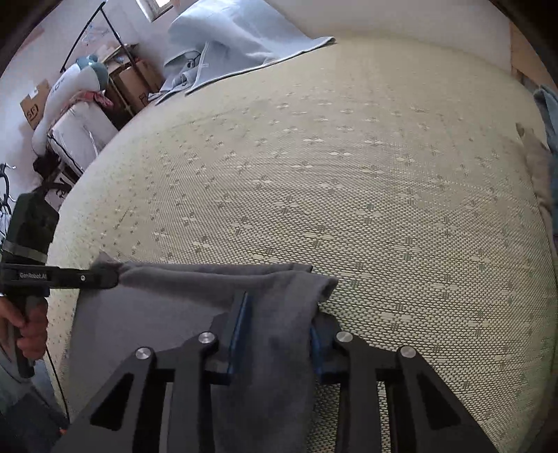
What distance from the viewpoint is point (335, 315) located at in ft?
0.38

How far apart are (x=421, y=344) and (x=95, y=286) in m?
0.29

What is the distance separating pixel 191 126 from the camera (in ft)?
1.08

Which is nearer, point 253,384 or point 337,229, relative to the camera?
point 253,384

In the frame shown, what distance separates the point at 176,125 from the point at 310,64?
33.4 cm

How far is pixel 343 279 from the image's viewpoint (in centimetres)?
12.6

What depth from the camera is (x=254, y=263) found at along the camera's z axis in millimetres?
150

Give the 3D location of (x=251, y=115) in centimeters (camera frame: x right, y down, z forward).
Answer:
(-3.5, -18.6, 27.3)

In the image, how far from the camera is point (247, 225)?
168 millimetres

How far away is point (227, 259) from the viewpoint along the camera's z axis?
0.16 m

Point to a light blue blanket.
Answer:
[237,38]

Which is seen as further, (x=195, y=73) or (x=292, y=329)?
(x=195, y=73)

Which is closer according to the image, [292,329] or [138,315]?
[292,329]

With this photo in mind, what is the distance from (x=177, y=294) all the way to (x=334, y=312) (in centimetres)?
11.1

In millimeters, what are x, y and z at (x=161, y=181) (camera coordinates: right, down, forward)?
(-156, -84, 255)

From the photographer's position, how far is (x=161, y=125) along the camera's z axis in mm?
416

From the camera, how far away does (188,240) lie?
0.592 feet

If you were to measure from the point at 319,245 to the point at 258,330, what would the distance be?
0.223ft
